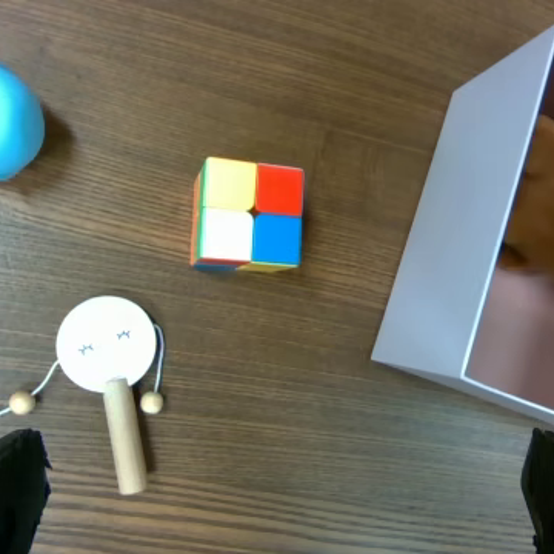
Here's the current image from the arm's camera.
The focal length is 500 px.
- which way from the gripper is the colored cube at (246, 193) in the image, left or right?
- left
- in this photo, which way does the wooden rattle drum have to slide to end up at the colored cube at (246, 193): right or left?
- right
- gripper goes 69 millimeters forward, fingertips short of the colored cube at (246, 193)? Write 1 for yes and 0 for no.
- 1
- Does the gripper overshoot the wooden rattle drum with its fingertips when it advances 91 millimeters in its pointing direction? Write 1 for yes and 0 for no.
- 0
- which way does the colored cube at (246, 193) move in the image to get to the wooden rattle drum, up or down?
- down
